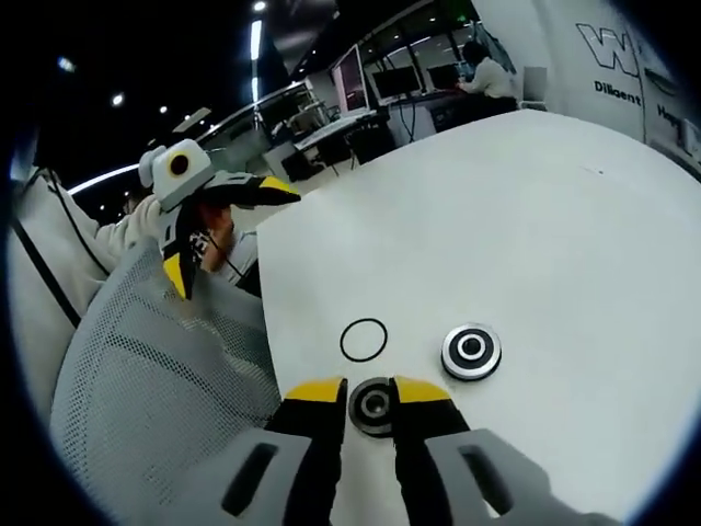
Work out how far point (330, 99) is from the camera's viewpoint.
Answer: About 4.064 m.
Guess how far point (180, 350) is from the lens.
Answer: About 0.162 m.
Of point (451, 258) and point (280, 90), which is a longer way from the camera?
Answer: Point (280, 90).
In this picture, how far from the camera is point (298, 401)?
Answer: About 0.082 m.
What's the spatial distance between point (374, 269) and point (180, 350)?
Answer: About 0.224 m.
